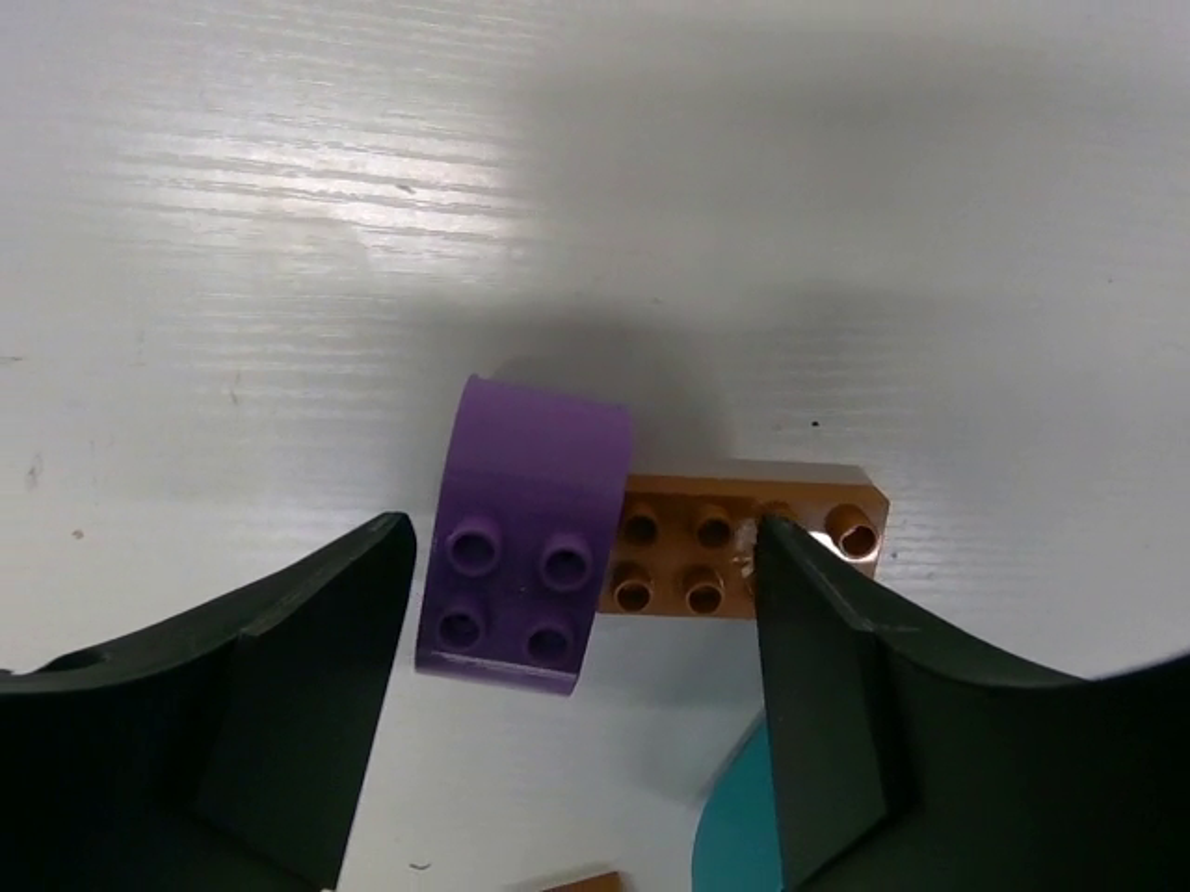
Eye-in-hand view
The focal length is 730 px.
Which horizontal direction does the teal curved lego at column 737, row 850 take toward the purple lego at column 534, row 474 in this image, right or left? Left
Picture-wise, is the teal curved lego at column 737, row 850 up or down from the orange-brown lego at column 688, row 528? Down
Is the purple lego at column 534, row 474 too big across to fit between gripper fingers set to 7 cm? No
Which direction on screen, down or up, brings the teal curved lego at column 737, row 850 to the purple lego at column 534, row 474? Up
